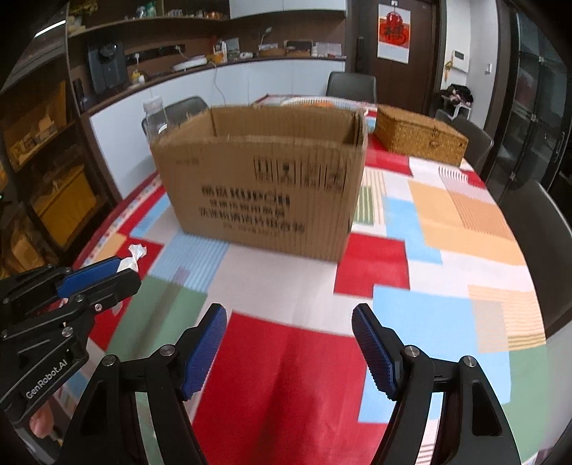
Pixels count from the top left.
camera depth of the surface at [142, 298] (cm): 24.0
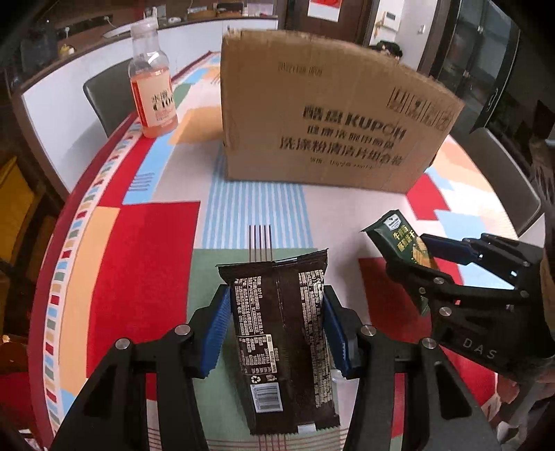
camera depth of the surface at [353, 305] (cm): 16.4
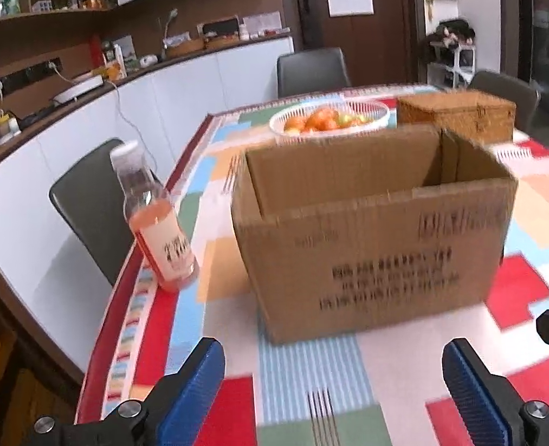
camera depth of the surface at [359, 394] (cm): 25.6
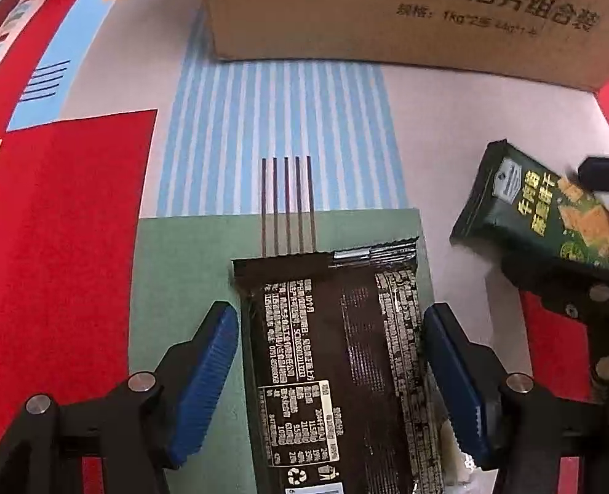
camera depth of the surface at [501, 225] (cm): 12.6
